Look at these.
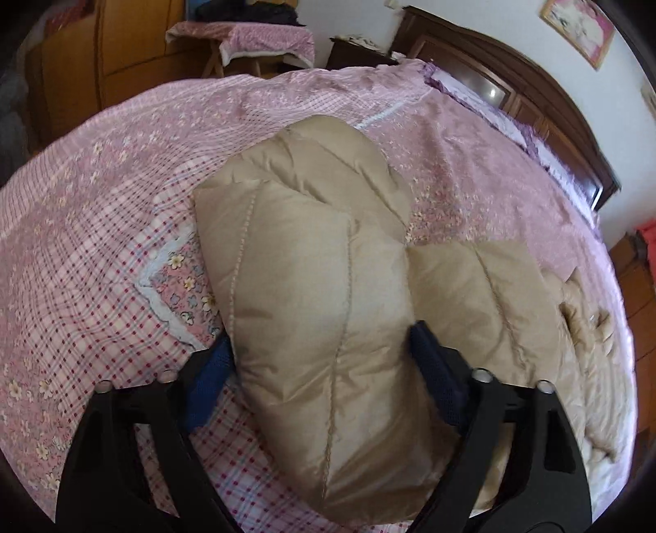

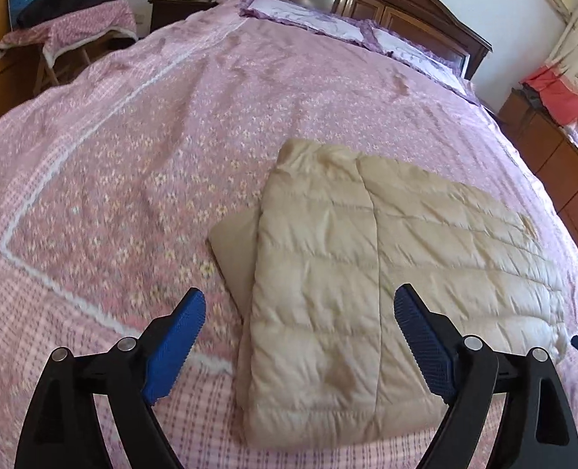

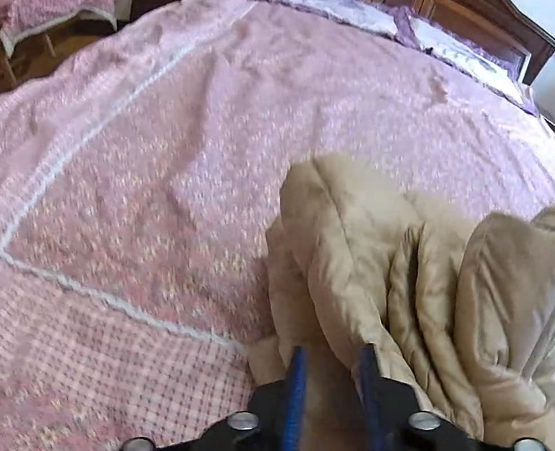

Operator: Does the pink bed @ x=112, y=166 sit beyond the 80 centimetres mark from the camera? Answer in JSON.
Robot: {"result": false}
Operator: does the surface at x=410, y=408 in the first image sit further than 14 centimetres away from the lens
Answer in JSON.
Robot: {"result": false}
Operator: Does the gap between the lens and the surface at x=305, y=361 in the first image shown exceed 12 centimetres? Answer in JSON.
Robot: {"result": false}
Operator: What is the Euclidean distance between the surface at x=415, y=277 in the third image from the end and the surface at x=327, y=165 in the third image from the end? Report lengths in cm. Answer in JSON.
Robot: {"result_cm": 8.6}
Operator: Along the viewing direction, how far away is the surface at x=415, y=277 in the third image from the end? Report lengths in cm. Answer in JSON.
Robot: {"result_cm": 13.8}
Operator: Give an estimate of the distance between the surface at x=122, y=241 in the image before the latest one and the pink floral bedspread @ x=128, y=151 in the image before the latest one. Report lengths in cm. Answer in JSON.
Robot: {"result_cm": 12.7}
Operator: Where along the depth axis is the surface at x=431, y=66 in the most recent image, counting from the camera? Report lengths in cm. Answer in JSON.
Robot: {"result_cm": 109.3}
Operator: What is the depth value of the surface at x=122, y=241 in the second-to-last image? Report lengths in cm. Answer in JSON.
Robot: {"result_cm": 19.6}
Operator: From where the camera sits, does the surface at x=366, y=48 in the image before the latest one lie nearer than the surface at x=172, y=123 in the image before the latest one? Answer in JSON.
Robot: {"result": false}
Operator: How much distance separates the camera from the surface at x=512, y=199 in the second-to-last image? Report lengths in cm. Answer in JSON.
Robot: {"result_cm": 48.4}
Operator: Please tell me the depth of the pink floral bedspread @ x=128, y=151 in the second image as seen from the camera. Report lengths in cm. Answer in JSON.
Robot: {"result_cm": 26.0}
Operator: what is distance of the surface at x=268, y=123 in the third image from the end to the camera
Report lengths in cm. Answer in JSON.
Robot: {"result_cm": 21.6}
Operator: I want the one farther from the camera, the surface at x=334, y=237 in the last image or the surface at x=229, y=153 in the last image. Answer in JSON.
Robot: {"result": "surface at x=229, y=153 in the last image"}
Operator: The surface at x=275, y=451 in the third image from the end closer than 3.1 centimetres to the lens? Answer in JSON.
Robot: {"result": false}
